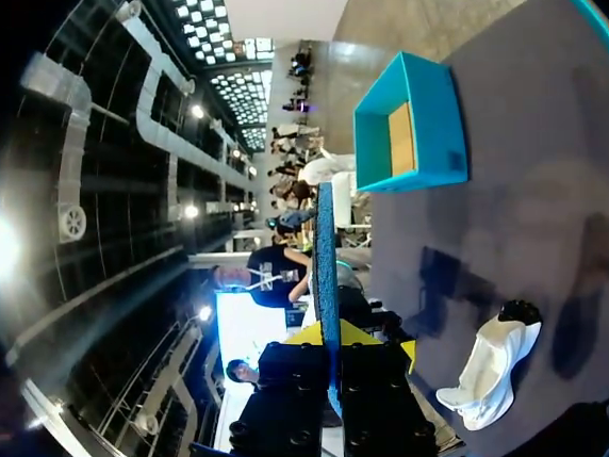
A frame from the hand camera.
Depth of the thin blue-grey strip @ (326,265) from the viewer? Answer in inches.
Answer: roughly 3 in
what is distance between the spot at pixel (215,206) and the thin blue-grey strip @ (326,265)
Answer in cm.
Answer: roughly 779 cm
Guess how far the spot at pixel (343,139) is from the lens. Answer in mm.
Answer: roughly 3757 mm
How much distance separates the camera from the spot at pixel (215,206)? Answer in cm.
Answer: roughly 722 cm
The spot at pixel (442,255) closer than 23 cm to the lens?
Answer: no
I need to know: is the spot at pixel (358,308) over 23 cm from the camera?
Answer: yes
